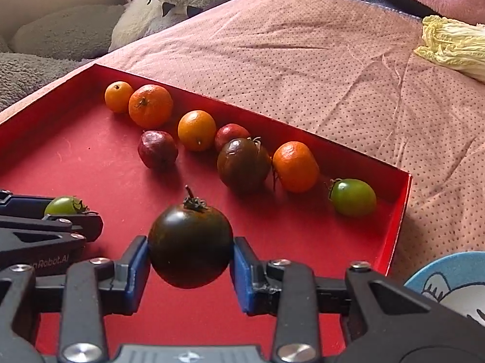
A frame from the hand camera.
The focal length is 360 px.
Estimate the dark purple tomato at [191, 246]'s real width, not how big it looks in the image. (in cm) It's about 3.2 cm across.
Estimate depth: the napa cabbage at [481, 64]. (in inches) The napa cabbage at [481, 64] sits about 13.6 in away.
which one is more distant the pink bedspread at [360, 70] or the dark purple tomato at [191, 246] The farther one is the pink bedspread.
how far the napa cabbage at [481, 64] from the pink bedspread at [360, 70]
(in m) 0.182 m or so.
